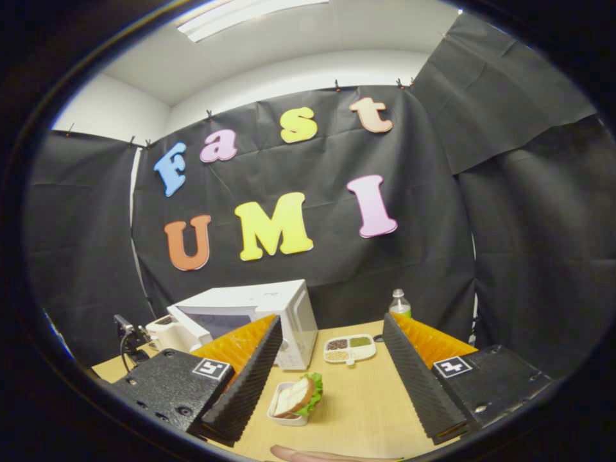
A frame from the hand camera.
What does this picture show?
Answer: It shows a two-fingered gripper over a table with food items and a white appliance, in front of a black backdrop with bright letters.
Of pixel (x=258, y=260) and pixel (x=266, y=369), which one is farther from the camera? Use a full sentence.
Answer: Between pixel (x=266, y=369) and pixel (x=258, y=260), the more distant from the lens is pixel (x=258, y=260).
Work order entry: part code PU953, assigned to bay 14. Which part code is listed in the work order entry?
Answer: PU953
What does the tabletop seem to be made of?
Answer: It seems to be made of light-colored wood.
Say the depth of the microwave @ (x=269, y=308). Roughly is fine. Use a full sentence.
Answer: The microwave @ (x=269, y=308) appears at a camera distance of 0.47 m.
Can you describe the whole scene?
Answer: A wide fisheye view shows a light wooden table in front of a black-draped backdrop decorated with large colorful letters. On the table are a white appliance, a small white container holding a sandwich with lettuce, a divided dish and a clear bottle. Two black gripper fingers with orange parts reach in from the left and right.
